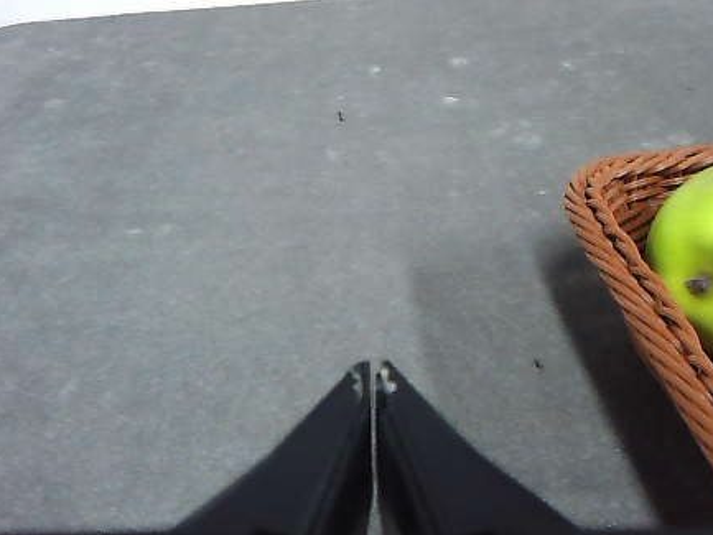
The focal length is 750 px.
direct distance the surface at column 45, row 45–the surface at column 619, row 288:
60.8 cm
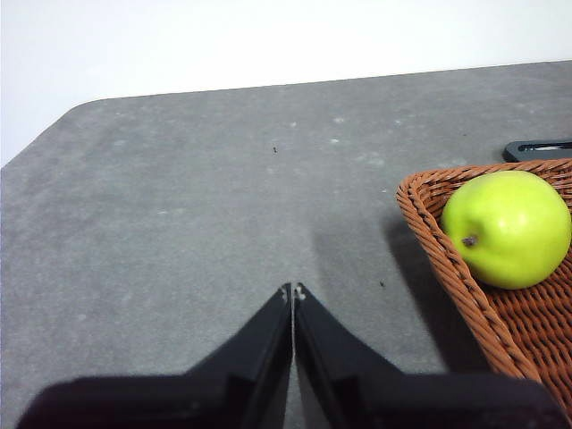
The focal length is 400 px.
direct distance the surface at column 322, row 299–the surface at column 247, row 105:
44.7 cm
